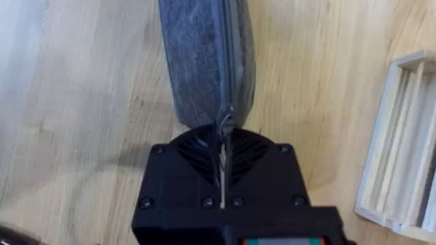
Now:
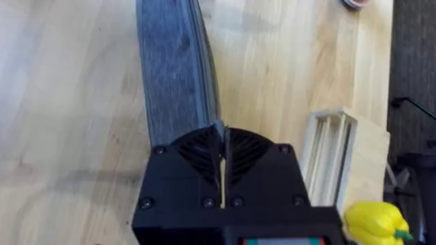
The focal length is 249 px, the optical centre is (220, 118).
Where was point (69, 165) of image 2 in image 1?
[91, 131]
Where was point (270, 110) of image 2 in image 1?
[332, 60]
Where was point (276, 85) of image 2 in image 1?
[340, 26]
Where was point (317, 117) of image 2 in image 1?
[401, 66]
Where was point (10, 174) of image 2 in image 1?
[32, 142]
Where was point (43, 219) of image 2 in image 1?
[69, 190]
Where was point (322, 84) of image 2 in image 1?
[409, 20]
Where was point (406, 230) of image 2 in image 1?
out of view
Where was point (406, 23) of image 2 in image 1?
out of view
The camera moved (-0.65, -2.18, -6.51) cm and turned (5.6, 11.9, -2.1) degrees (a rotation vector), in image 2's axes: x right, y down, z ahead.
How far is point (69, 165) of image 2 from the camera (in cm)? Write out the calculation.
Match in image 1: (91, 131)
Lens distortion: small
Corrected for the turn = (91, 131) rotated by (-5.6, -11.9, 2.1) degrees = (13, 153)
Disparity in x = 13 - 69 = -56 px
Pixels from centre = 13 - 220 = -207 px
Depth = (focal length * move right - pixels from centre * move ahead) / disparity = (249 * (-0.65) - (-207) * (-6.51)) / (-56) = (-161.85 - 1347.57) / (-56) = -1509.42 / (-56) = 27.0 cm
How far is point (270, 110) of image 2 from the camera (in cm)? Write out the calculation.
Match in image 1: (332, 60)
Lens distortion: small
Corrected for the turn = (332, 60) rotated by (-5.6, -11.9, 2.1) degrees = (274, 91)
Disparity in y = 91 - 110 = -19 px
Pixels from centre = 91 - 118 = -27 px
Depth = (focal length * move down - pixels from centre * move ahead) / disparity = (249 * (-2.18) - (-27) * (-6.51)) / (-19) = (-542.82 - 175.77) / (-19) = -718.59 / (-19) = 37.8 cm
